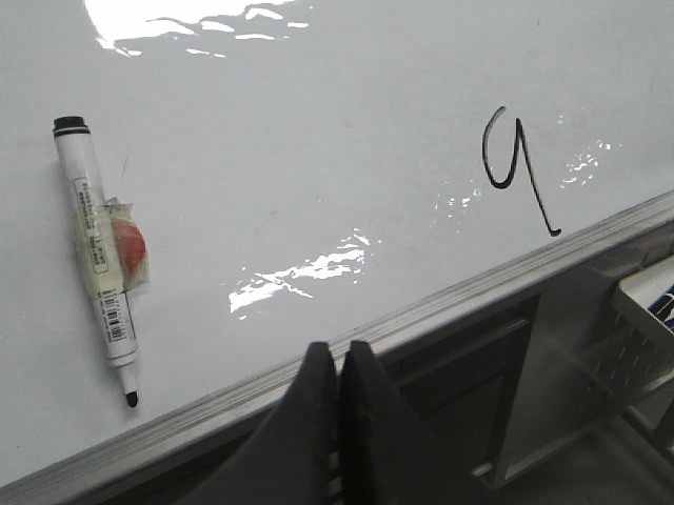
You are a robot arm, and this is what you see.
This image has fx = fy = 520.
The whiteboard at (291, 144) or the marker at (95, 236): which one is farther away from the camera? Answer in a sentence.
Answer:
When the whiteboard at (291, 144) and the marker at (95, 236) are compared by camera distance, the farther is the whiteboard.
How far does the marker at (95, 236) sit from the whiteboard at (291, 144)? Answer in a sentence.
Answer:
The estimated distance from the marker at (95, 236) to the whiteboard at (291, 144) is 4.4in.
